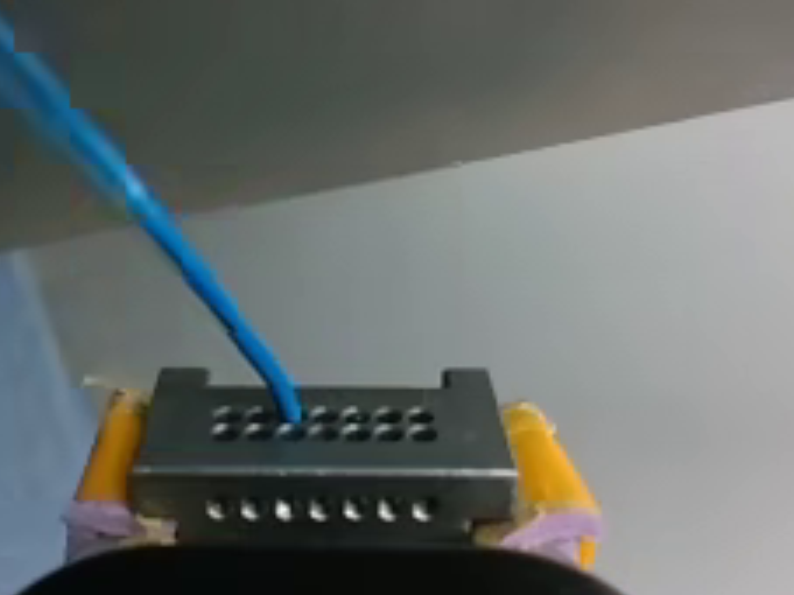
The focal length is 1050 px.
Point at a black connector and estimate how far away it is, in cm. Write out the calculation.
Pixel: (320, 491)
Endpoints: (134, 456), (512, 456)
Size in pixels = 512 − 134 = 378 px
Real size ≈ 4.5 cm
Depth = focal length × real size ÷ size in pixels = 1050 × 4.5 ÷ 378 = 12.5 cm
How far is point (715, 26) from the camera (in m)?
0.198
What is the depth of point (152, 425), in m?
0.130
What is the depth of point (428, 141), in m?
0.216
